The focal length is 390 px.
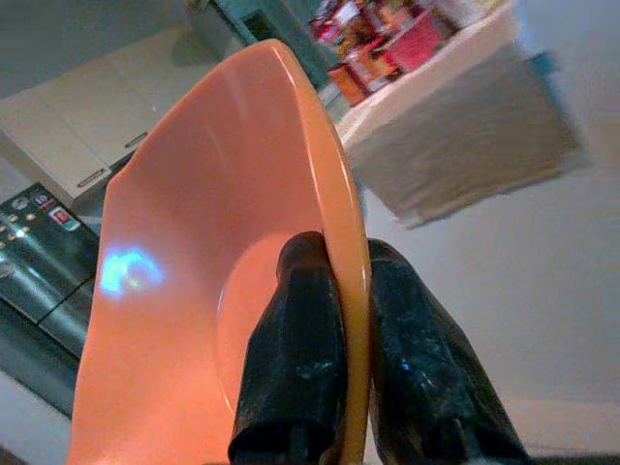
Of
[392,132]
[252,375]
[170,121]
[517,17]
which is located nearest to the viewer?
[252,375]

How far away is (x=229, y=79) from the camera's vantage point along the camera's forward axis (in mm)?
131

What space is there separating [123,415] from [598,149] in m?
0.545

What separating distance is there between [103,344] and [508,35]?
1.602ft

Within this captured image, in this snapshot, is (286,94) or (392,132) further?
(392,132)

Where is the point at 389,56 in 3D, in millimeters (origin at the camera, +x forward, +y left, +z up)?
(790, -158, 344)

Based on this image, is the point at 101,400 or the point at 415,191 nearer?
the point at 101,400

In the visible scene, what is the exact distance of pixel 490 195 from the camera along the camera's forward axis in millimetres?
584

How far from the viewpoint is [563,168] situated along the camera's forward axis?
49.8 centimetres

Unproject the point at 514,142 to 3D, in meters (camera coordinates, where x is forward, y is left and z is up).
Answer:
(0.506, -0.264, 0.109)

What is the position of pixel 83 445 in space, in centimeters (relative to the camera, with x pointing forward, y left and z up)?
(18.5, 10.9, -10.4)

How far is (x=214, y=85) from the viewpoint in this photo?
0.452 ft

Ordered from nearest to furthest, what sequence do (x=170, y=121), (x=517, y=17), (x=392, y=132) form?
(x=170, y=121) < (x=517, y=17) < (x=392, y=132)

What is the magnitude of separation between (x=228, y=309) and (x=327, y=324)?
0.461 feet

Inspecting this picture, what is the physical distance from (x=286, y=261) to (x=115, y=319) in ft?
0.551

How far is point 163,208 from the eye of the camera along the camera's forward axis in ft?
0.660

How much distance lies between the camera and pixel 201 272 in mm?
202

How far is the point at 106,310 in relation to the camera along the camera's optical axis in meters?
0.208

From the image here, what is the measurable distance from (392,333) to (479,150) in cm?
54.0

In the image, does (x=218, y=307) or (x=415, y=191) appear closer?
(x=218, y=307)

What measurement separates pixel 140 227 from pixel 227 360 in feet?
0.278

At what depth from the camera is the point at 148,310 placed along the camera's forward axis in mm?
208

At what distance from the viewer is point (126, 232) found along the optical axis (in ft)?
0.691
